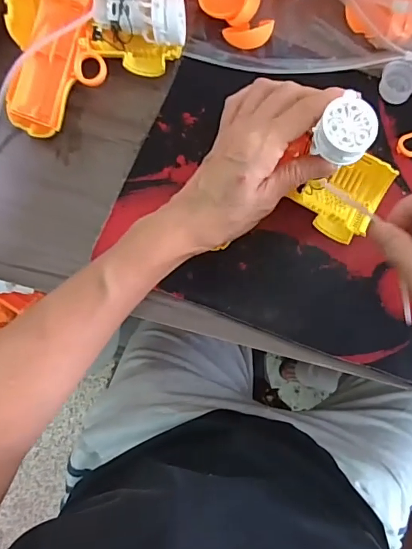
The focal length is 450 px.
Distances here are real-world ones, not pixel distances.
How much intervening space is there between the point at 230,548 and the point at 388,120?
344mm

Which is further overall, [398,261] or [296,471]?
[296,471]

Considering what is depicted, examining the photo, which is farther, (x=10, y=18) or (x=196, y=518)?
(x=10, y=18)

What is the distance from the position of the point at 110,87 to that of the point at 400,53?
0.792ft

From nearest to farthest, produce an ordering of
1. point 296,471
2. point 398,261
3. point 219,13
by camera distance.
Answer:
point 398,261
point 296,471
point 219,13

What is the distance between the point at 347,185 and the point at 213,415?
0.260 metres

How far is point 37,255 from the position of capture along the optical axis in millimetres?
396

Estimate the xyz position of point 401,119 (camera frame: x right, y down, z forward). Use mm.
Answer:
(165, -129, 377)

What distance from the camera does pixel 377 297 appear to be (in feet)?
1.183

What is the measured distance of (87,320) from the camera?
0.309 metres

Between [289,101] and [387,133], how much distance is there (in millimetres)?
115

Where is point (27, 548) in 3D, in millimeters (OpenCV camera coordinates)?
(-95, 147, 241)

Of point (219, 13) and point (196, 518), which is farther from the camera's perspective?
point (219, 13)

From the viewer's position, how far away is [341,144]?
28.3cm

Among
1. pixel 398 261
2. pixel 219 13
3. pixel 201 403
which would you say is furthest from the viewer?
pixel 201 403

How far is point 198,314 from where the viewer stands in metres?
0.368

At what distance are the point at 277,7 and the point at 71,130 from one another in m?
0.201

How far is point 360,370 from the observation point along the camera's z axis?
1.155 ft

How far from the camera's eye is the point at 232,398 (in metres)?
0.500

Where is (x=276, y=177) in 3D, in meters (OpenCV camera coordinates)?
(0.050, -0.067, 0.320)

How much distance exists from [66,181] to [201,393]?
0.252 metres

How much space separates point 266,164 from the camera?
0.304 metres

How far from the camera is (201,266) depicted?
1.230 feet
